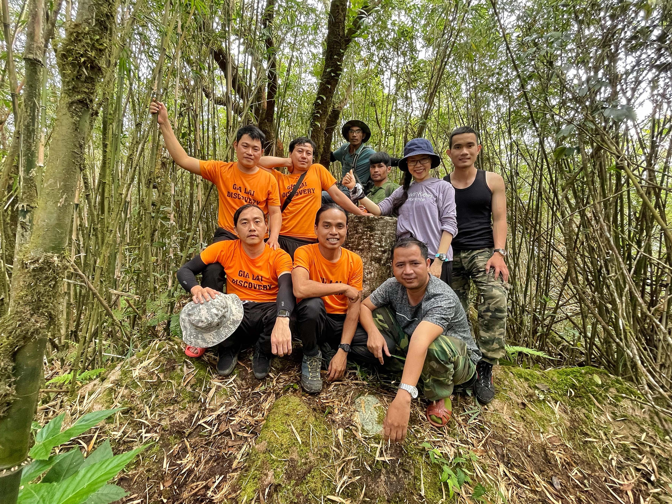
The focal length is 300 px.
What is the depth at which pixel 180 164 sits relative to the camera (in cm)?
231

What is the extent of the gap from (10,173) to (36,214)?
1256mm

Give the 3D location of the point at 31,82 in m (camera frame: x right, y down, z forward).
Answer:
(-0.68, -0.38, 0.64)

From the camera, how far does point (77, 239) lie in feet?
7.19

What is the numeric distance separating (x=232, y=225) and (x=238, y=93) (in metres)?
1.53

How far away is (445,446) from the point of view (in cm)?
181

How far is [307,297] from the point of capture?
2.11 metres

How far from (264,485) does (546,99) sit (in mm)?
3365

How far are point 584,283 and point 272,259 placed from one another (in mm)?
2970

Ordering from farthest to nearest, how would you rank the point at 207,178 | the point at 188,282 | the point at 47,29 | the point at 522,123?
the point at 522,123, the point at 207,178, the point at 188,282, the point at 47,29

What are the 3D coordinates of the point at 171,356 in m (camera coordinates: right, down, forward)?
(-1.18, 0.74, 2.09)

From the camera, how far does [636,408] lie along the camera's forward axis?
227 centimetres

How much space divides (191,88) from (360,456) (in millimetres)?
3144

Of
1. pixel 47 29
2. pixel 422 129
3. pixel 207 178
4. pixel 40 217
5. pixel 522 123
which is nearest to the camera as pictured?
pixel 40 217

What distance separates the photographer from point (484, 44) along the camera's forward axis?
345 cm

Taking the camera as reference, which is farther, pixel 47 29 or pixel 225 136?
pixel 225 136

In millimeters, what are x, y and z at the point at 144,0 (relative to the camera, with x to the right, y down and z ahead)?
(-1188, -1554, 1805)

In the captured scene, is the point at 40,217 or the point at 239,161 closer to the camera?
the point at 40,217

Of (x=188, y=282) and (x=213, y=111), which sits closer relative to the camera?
(x=188, y=282)

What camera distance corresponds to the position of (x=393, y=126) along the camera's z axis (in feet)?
17.4

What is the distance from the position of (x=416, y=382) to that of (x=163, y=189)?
2614 millimetres

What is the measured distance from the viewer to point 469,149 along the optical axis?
8.25 feet

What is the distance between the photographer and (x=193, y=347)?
81.2 inches
